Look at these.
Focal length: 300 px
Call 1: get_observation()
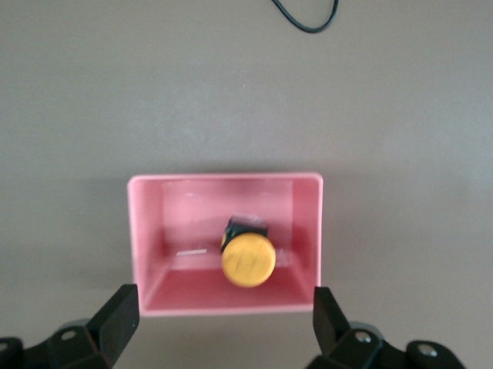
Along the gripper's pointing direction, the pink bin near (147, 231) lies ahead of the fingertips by eighty-three millimetres.
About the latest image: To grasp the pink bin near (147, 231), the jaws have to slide left.
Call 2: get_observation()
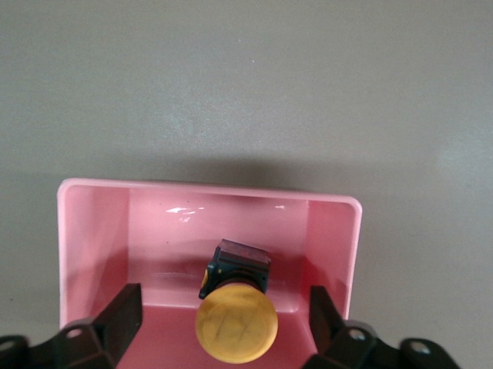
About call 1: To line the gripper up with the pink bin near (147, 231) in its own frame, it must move twelve millimetres up.
